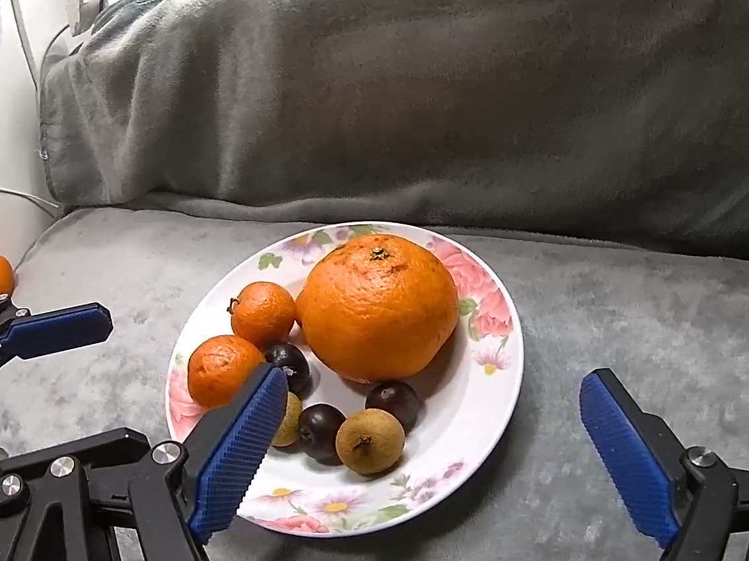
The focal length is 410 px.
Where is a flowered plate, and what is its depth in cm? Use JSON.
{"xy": [469, 387], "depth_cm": 17.5}
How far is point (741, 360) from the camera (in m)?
0.172
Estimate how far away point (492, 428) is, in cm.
14.5
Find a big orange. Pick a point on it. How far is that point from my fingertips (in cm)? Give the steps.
Where the fingertips would meet: pixel (433, 372), depth ≈ 12.9 cm
Big orange: pixel (378, 303), depth ≈ 16.3 cm
Forward = object depth - fingertip depth = 16.3 - 12.9 = 3.4 cm
Right of the fingertips ≈ -2.2 cm
Down from the fingertips ≈ -1.9 cm
Total distance = √(forward² + right² + down²) = √(3.4² + (-2.2)² + (-1.9)²) = 4.5 cm
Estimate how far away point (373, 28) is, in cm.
20.5
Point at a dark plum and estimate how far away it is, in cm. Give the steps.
Location: (393, 396)
Edges: (373, 388), (418, 415)
Apparent size = √((418 - 373)² + (415 - 388)²) = 52 px
Real size ≈ 2.3 cm
Depth = focal length × real size / apparent size = 410 × 2.3 / 52 = 18.1 cm
